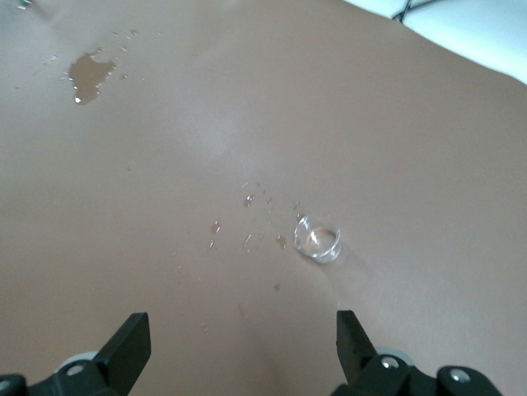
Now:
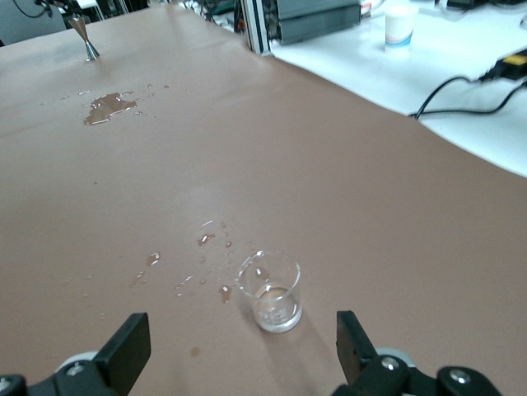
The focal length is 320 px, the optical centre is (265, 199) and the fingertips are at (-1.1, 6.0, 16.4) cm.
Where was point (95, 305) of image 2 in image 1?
[191, 274]
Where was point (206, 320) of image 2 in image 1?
[275, 264]
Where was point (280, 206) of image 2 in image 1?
[299, 155]
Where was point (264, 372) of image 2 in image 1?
[327, 289]
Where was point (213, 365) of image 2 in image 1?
[292, 293]
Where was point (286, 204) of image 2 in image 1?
[304, 152]
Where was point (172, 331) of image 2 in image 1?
[255, 277]
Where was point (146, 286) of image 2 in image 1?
[221, 250]
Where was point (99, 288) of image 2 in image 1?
[186, 260]
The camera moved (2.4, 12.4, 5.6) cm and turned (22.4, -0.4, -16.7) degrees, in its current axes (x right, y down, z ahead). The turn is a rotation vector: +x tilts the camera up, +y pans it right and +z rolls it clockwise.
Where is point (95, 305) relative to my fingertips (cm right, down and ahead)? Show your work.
Same point in image 1: (191, 274)
Lens distortion: small
With the camera's turn undone = (191, 274) rotated by (-22.4, 0.4, 16.7) degrees = (138, 394)
Disparity in y = 394 - 305 = 89 px
Pixels from centre = 394 - 199 = 195 px
Depth = (focal length · move down - pixels from centre · move ahead) / disparity = (320 · 12.4 - 195 · 5.6) / 89 = (3968 - 1092) / 89 = 2876 / 89 = 32.3 cm
Right of the camera ≈ -17.4 cm
Down from the camera ≈ 10.9 cm
Offset = (right, down, depth) - fingertips = (-17.4, 10.9, 32.3) - (-1.1, 6.0, 16.4) = (-16.3, 4.9, 15.9) cm
If I closed now, would that point be between the fingertips? no
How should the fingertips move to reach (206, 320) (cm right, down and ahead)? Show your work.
Same point in image 1: (275, 264)
Lens distortion: small
With the camera's turn undone = (275, 264) rotated by (-22.4, 0.4, 16.7) degrees = (236, 412)
Disparity in y = 412 - 320 = 92 px
Pixels from centre = 412 - 199 = 213 px
Depth = (focal length · move down - pixels from centre · move ahead) / disparity = (320 · 12.4 - 213 · 5.6) / 92 = (3968 - 1192.8) / 92 = 2775.2 / 92 = 30.2 cm
Right of the camera = (x - centre x) · depth / focal length = (206 - 265) · 30.2 / 320 = -5.6 cm
Down from the camera = (y - centre y) · depth / focal length = (320 - 199) · 30.2 / 320 = 11.4 cm
Offset = (right, down, depth) - fingertips = (-5.6, 11.4, 30.2) - (-1.1, 6.0, 16.4) = (-4.5, 5.4, 13.8) cm
If I closed now, would that point be between the fingertips? no
